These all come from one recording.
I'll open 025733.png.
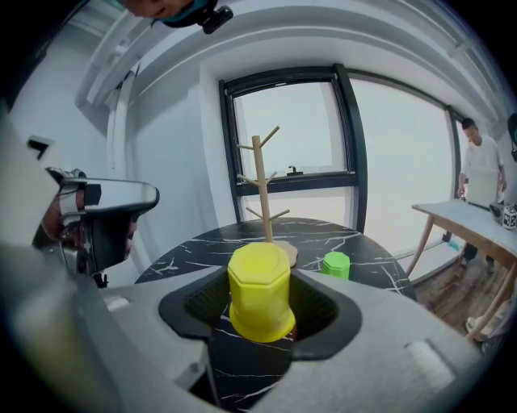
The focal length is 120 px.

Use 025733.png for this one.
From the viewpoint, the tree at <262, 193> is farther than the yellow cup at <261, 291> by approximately 9.0 inches.
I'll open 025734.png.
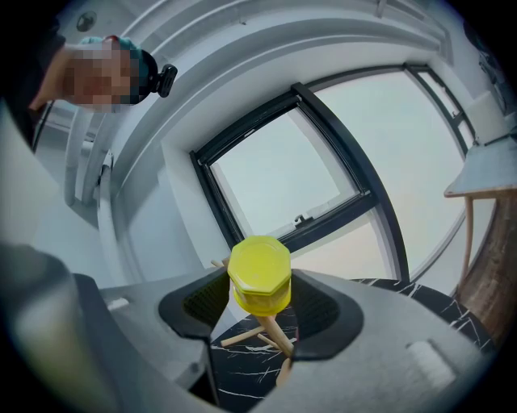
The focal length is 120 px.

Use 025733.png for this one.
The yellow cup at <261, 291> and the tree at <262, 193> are 9.8 inches apart.
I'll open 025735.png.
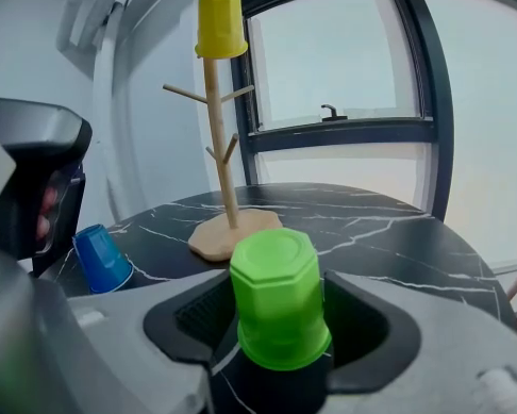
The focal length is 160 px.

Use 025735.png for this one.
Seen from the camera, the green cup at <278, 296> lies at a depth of 3.4 inches.
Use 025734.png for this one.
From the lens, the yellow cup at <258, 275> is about 3.7 inches away.
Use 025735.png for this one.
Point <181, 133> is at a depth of 24.8 inches.
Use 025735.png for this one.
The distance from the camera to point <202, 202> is 20.0 inches.
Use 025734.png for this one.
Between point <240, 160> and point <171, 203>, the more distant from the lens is point <240, 160>.
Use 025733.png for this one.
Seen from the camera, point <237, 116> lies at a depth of 32.5 inches.
